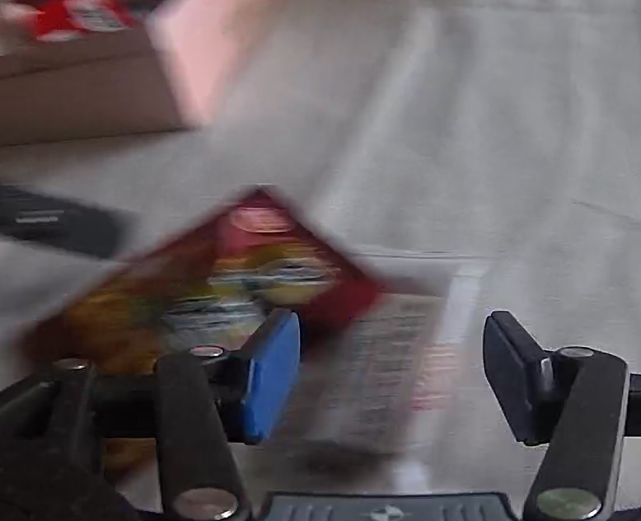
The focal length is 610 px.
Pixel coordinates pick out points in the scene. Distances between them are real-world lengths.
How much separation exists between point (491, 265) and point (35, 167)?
0.900 ft

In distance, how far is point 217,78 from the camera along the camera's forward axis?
14.23 inches

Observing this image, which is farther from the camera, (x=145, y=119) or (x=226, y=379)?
(x=145, y=119)

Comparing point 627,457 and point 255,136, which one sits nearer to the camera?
point 627,457

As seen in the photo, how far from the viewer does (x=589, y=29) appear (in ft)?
1.094

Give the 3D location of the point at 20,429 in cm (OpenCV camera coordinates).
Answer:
(-4.3, 2.5, 7.9)

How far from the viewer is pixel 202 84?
13.45 inches

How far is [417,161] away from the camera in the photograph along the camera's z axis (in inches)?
10.68

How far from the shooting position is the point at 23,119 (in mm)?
360

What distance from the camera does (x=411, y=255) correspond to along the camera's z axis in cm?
23.0

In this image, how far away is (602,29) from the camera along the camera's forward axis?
0.330 metres

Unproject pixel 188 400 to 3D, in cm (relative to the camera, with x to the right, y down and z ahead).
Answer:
(-1.9, 2.0, 8.4)

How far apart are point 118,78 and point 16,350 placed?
6.53 inches

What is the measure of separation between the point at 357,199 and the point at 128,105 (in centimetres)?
16.0

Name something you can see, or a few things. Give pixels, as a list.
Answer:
- red bag [231, 280]
- clear packet [387, 378]

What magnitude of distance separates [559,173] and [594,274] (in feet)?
0.196

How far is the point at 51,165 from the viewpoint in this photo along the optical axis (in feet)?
1.121
